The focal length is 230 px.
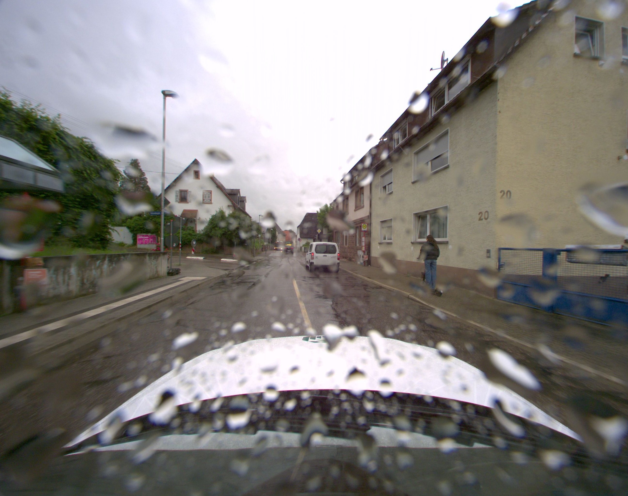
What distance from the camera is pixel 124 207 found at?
9.79 meters

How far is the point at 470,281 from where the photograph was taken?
7.80 m

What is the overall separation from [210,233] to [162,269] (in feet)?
55.9

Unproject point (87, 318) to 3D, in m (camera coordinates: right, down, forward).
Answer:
(-4.40, 1.35, 4.48)

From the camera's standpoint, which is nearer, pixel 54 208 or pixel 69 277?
pixel 69 277

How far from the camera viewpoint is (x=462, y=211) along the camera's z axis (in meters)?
8.20

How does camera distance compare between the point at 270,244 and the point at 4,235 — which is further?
the point at 270,244

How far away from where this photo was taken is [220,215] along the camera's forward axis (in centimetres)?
2666

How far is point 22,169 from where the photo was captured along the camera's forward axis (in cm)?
361

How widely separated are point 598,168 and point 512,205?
3391 millimetres

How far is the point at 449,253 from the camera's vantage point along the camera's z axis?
880 cm

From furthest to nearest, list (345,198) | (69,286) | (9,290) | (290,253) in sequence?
1. (290,253)
2. (345,198)
3. (69,286)
4. (9,290)

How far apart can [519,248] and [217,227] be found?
84.8 feet

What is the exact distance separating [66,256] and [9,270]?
123cm

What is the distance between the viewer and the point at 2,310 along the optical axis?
14.9 feet

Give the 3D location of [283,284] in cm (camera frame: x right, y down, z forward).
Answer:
(-135, 147, 917)

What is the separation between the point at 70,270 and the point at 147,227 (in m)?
24.3

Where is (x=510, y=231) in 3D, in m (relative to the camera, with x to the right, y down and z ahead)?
(5.74, -0.43, 7.02)

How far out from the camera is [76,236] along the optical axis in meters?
8.26

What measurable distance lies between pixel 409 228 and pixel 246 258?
19.8 meters

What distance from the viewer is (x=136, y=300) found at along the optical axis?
590cm

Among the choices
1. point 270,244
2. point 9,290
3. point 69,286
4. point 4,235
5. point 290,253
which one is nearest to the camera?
point 9,290

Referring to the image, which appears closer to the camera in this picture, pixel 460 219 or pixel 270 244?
pixel 460 219
